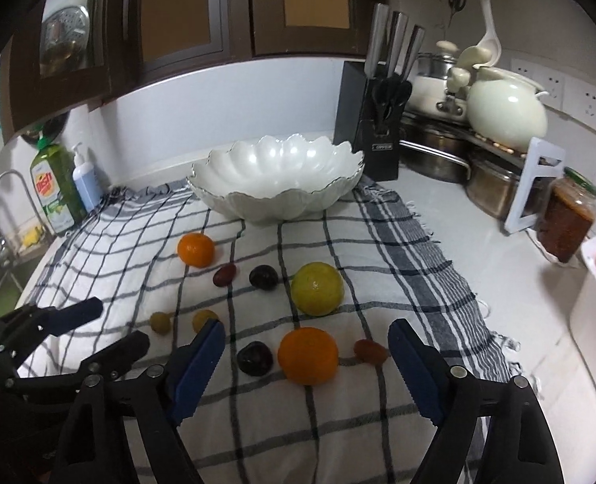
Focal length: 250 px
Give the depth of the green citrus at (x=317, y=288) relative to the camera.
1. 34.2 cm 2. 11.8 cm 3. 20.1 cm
3
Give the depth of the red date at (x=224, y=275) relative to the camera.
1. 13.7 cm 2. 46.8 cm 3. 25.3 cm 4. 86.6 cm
3
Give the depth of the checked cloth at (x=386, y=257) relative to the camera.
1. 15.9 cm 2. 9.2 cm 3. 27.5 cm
3
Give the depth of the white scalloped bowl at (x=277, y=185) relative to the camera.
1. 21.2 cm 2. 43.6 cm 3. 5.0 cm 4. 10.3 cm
2
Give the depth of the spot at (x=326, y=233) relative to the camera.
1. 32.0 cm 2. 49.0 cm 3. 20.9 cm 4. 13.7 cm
1
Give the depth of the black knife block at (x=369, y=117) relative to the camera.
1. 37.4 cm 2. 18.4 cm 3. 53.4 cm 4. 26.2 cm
1
